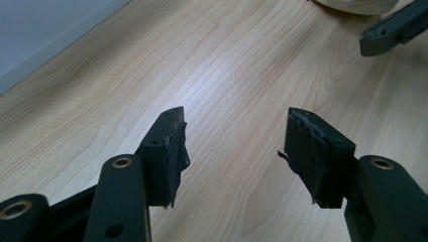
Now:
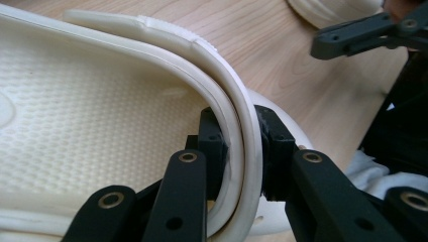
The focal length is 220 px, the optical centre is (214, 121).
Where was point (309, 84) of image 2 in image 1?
[362, 69]
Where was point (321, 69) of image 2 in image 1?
hidden
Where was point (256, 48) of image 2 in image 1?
[297, 51]
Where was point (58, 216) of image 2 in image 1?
out of view
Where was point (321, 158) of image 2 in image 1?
on the gripper
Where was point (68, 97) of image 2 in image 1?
hidden
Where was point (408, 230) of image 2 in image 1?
on the gripper
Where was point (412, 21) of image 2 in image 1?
out of view
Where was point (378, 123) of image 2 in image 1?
out of view
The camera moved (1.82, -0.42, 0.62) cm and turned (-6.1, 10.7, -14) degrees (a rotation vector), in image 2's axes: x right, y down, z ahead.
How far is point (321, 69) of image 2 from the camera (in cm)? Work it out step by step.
Same point in image 1: hidden, so can't triangulate
Estimated depth ≈ 27.2 cm
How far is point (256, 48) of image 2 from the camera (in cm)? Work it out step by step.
Same point in image 1: (297, 51)
Lens distortion: small
Corrected for the turn = (297, 51) rotated by (6.1, -10.7, 14) degrees = (272, 46)
Shift in x = 272 - 256 = 16 px
Pixels from centre = 272 - 214 = 58 px
Depth = (focal length · move right - pixels from centre · move ahead) / shift = (220 · 1.82 - 58 · 0.62) / 16 = (400.4 - 35.96) / 16 = 364.44 / 16 = 22.8 cm
